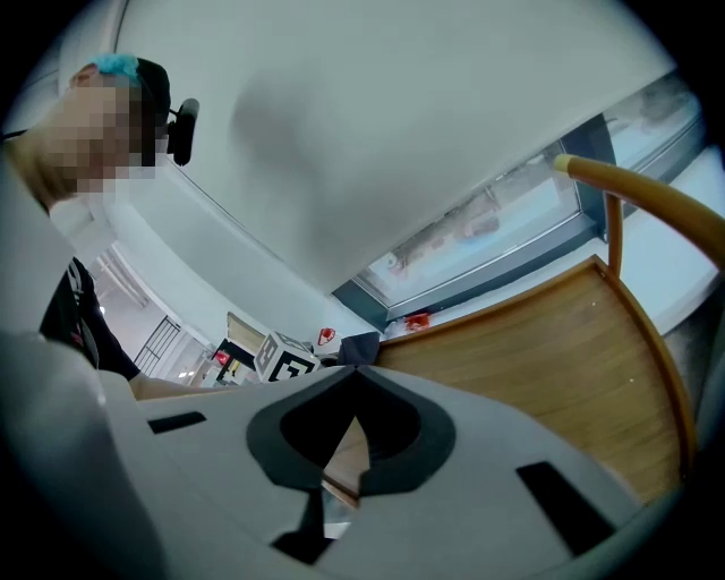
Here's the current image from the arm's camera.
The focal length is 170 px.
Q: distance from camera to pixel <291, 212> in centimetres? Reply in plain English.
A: Looking through the camera, pixel <291, 212> is about 43.1 cm away.
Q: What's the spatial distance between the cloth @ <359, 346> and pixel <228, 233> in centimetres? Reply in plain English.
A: As the crow flies, the cloth @ <359, 346> to pixel <228, 233> is 58.0 cm.
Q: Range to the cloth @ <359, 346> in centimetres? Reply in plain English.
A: Relative to the camera, the cloth @ <359, 346> sits at a depth of 34.2 cm.
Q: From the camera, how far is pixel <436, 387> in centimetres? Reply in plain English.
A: Along the camera's viewing axis, pixel <436, 387> is 7.4 cm out.
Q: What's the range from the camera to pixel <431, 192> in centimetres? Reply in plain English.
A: Pixel <431, 192> has a depth from the camera of 29.8 cm.
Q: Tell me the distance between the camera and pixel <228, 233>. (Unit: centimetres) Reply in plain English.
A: The distance between the lens and pixel <228, 233> is 50.7 cm.
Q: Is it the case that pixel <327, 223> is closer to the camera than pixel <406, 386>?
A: No.
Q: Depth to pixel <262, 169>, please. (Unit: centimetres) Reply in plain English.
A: The scene depth at pixel <262, 169> is 36.0 cm.
